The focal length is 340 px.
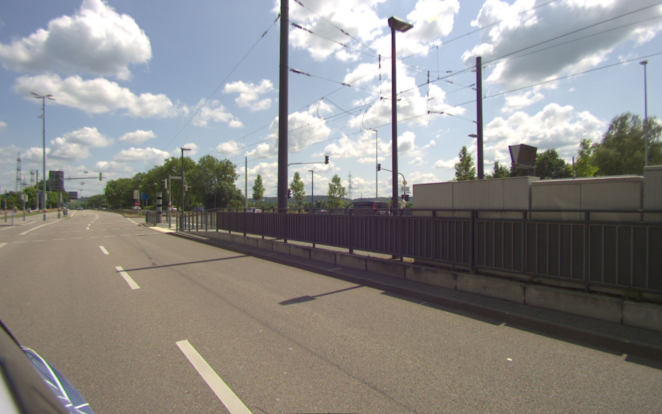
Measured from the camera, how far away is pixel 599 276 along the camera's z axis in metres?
3.96

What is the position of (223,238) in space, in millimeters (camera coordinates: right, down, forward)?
(-3884, 1204, 13088)

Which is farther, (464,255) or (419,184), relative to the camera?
(419,184)

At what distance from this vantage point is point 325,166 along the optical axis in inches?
1399

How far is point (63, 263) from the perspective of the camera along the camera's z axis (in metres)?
9.59

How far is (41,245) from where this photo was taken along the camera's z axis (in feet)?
47.7

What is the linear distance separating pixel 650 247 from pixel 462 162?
3797 centimetres

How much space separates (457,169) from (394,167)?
118ft

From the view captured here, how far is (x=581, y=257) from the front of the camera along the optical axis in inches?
161

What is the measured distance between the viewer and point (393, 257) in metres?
6.53

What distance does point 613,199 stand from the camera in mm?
3930

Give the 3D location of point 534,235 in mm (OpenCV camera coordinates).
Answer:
(2747, 375, 4525)

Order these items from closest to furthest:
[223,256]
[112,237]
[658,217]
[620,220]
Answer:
[658,217], [620,220], [223,256], [112,237]

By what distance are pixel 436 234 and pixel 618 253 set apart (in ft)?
7.69

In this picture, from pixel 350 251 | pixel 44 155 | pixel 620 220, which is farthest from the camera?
pixel 44 155

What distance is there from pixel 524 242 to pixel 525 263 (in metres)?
0.28

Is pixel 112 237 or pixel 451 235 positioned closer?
pixel 451 235

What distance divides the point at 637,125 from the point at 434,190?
198 feet

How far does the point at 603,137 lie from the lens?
162 ft

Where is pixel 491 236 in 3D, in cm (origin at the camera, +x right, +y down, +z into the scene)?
(238, 43, 495)

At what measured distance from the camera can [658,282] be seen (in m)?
3.60

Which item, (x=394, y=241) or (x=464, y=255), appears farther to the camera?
(x=394, y=241)

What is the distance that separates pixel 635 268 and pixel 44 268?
11.9 m
